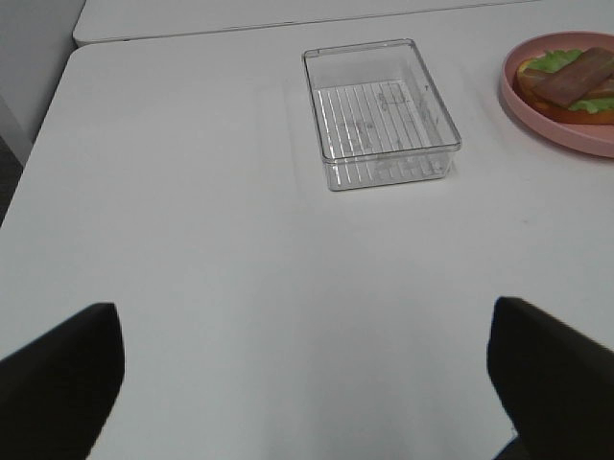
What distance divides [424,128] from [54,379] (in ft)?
1.619

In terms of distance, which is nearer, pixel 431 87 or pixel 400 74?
pixel 431 87

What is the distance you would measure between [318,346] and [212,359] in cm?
8.3

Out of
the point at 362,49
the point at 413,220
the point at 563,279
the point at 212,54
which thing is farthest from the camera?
the point at 212,54

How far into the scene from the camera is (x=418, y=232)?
17.43 inches

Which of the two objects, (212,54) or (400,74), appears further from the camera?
(212,54)

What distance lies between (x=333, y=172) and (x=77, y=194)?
267mm

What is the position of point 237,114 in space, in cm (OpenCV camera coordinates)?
(-8.1, -11.4, 56.8)

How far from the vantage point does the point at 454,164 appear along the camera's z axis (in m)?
0.497

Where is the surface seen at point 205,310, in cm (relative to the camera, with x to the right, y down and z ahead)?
(-8.4, 8.6, 40.0)

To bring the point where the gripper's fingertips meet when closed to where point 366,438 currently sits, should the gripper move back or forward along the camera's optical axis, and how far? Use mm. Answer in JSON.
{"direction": "forward", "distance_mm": 209}

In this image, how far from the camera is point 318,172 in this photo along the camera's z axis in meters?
0.501

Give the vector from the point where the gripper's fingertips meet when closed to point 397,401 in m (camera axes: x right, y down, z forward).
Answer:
(0.067, 0.107, 0.224)

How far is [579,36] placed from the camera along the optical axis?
587 mm

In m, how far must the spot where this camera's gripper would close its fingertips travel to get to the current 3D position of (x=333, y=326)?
0.273

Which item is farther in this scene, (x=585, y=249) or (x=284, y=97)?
(x=284, y=97)

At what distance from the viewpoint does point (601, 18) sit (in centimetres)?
66.2

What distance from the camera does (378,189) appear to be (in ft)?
1.577

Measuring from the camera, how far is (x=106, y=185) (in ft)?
1.646

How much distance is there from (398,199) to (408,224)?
0.032 meters

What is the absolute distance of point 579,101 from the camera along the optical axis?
510mm

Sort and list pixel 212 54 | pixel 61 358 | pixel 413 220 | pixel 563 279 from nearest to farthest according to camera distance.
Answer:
pixel 61 358
pixel 563 279
pixel 413 220
pixel 212 54

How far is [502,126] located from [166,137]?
0.380 m

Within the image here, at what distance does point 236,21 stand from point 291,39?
3.92 inches

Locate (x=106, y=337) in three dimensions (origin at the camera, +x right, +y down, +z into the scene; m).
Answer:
(-0.046, 0.030, 0.110)

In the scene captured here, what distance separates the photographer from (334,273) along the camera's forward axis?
0.417m

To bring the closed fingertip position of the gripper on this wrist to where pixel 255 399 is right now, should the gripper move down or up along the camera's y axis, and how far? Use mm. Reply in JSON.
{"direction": "down", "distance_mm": 109}
